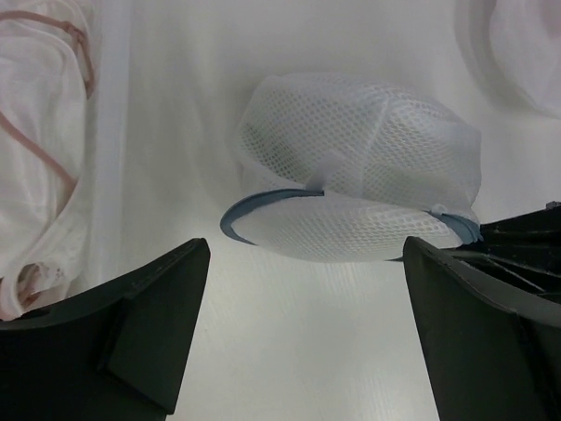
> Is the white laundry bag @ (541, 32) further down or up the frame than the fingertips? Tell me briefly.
In the frame, the white laundry bag @ (541, 32) appears further up.
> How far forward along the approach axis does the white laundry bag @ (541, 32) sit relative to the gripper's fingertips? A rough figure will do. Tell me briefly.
Close to 29 cm.
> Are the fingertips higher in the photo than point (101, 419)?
Yes.
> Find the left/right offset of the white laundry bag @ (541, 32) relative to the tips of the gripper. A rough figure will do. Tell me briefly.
24 cm to the right, roughly.
